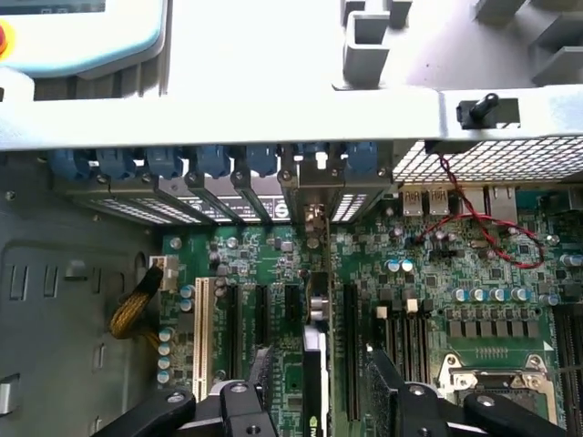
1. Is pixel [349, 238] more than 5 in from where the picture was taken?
Yes
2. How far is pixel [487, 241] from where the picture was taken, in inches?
10 in
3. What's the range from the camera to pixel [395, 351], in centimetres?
24 cm
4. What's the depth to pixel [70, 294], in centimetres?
17 cm
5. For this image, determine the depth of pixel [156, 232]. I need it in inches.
10 in
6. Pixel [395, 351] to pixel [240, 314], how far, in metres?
0.11 m
